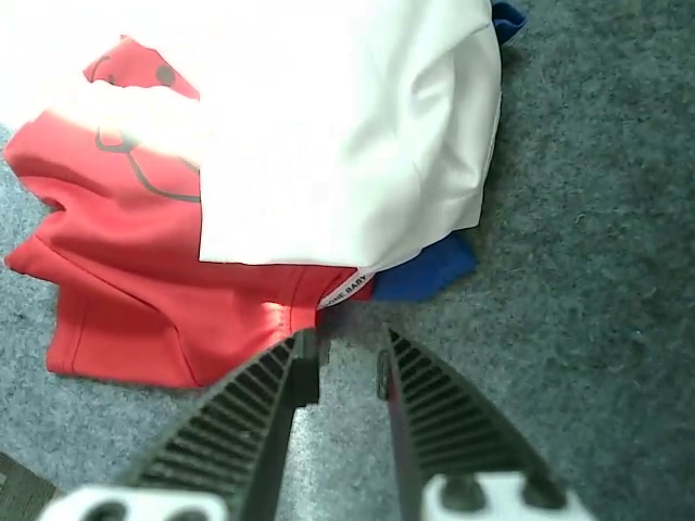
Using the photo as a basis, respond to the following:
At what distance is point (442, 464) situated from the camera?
0.272 ft

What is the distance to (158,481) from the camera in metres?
0.081

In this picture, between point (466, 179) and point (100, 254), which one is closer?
point (466, 179)

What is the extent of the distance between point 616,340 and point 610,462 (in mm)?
59

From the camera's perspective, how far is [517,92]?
25.5 centimetres

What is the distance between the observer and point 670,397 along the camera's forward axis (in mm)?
236

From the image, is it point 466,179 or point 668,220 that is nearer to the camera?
point 466,179

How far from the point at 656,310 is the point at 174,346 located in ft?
0.797

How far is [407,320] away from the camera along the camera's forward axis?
258mm

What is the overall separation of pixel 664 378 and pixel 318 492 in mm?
182

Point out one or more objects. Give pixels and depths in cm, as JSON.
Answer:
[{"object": "red shirt", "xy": [121, 272], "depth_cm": 24.3}]

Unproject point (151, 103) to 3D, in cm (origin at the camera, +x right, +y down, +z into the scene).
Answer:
(-9.1, -7.4, 23.2)

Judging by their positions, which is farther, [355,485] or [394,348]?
[355,485]

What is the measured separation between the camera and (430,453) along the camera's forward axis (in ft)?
0.282

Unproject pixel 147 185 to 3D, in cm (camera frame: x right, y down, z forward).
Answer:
(-9.0, -3.5, 22.2)

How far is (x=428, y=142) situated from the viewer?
19.1cm

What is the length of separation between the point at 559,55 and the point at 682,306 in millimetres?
139

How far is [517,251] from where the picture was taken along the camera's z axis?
0.252 m
